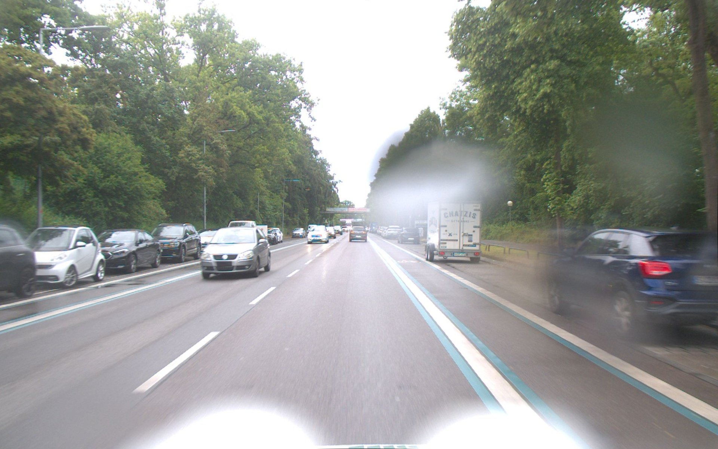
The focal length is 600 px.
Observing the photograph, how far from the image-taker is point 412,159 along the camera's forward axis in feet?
184

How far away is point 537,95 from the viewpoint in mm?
19714

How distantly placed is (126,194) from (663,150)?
2341 centimetres

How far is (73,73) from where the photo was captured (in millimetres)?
21360

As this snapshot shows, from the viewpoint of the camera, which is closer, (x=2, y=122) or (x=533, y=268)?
(x=2, y=122)

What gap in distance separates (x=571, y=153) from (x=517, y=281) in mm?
17256

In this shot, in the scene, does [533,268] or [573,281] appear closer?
[573,281]

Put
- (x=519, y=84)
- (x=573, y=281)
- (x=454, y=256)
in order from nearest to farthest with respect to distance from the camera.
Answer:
(x=573, y=281)
(x=519, y=84)
(x=454, y=256)

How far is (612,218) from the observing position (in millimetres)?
29240

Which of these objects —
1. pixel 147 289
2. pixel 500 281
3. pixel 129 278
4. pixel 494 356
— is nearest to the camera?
pixel 494 356

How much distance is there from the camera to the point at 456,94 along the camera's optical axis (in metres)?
45.0

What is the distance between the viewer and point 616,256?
8.79m

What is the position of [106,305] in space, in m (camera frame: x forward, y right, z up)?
(11.83, -5.07, -1.57)

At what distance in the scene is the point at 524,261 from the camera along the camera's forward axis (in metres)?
22.5

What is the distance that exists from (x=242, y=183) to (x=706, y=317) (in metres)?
54.7

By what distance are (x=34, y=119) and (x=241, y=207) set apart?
1370 inches

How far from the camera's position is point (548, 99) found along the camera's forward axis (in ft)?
63.9

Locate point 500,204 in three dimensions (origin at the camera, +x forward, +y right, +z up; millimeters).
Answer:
(64742, 14572, 1623)

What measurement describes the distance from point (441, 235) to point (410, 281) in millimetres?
9290

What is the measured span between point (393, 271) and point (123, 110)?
79.9ft

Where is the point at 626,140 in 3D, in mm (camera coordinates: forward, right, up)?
(28873, 12503, 3670)

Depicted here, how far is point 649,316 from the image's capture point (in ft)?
25.9
